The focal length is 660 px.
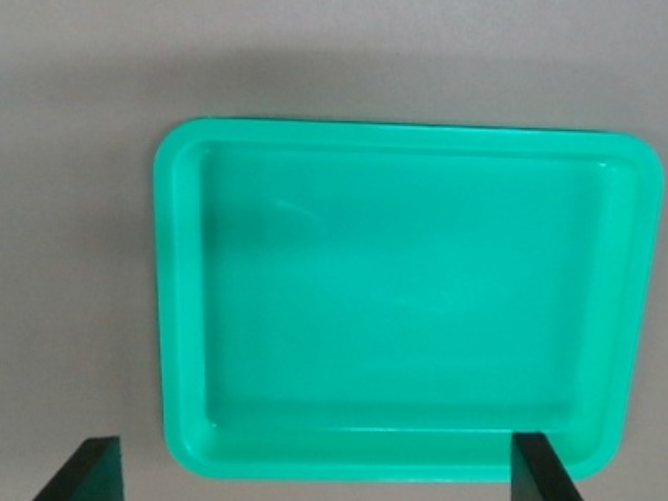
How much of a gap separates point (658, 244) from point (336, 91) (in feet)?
0.836

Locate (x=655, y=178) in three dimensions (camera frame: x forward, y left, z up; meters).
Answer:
(0.420, -0.210, 0.048)

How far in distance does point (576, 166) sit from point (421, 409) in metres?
0.214

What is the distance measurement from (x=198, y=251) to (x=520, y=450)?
347 millimetres

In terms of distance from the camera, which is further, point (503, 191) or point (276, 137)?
point (503, 191)

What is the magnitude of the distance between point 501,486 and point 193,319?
0.905ft

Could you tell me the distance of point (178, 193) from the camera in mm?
428

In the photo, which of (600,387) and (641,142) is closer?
(641,142)

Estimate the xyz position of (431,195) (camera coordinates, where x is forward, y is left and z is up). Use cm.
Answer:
(45.2, -6.8, 3.9)

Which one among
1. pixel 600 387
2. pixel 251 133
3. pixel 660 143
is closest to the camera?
pixel 251 133

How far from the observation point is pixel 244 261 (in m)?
0.469

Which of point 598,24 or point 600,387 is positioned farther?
point 600,387

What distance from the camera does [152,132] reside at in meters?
0.437

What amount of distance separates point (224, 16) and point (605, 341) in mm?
345

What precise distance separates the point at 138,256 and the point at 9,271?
0.092 m

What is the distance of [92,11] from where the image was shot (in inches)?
16.21

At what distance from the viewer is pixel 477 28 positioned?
0.414 m

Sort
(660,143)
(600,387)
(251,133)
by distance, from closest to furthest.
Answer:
(251,133) → (660,143) → (600,387)

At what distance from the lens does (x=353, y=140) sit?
1.378 feet

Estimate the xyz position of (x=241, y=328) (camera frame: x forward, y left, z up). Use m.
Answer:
(0.485, 0.067, -0.055)

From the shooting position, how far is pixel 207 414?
0.508 metres

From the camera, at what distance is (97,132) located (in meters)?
0.437

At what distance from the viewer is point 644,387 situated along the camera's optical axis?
1.646ft
